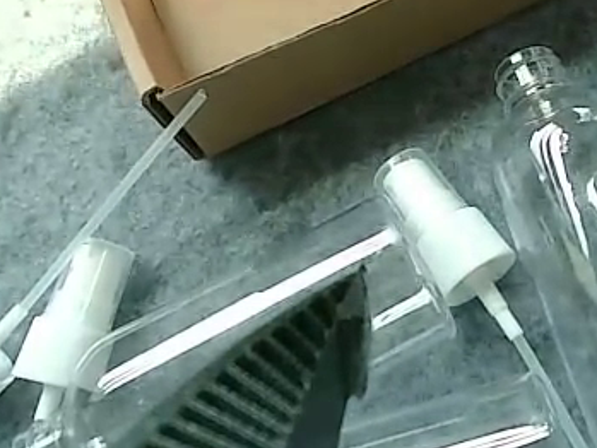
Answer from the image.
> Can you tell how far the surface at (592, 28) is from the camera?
Around 22.5 centimetres.
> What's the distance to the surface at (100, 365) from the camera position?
Approximately 22.2 centimetres.
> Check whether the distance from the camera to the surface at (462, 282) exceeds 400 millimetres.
no
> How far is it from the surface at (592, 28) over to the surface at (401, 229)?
Straight line: 8.6 centimetres.
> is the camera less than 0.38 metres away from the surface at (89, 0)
yes
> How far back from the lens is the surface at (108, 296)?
Its depth is about 22.3 centimetres.
